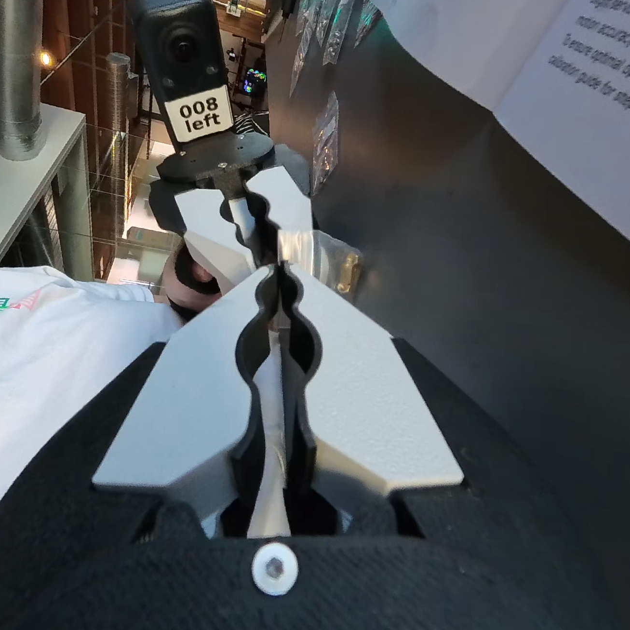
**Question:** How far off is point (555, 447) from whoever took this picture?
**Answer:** Looks like 9.2 cm.

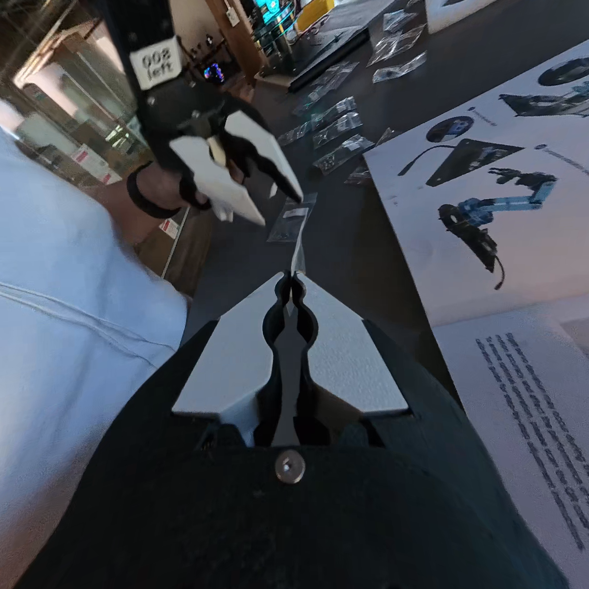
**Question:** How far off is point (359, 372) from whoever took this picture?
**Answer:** Looks like 7.5 cm.

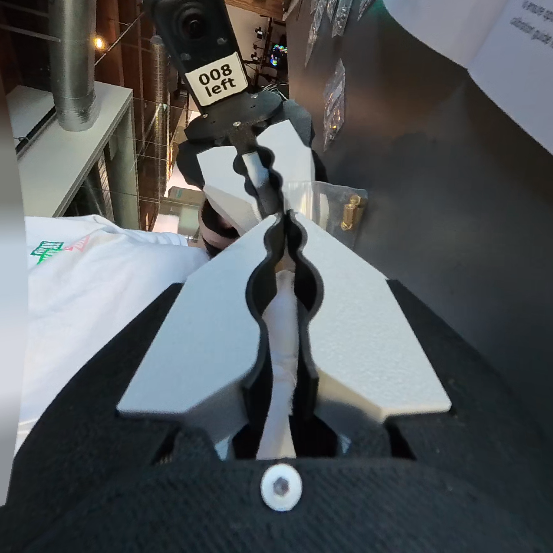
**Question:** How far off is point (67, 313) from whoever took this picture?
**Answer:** Looks like 27.6 cm.

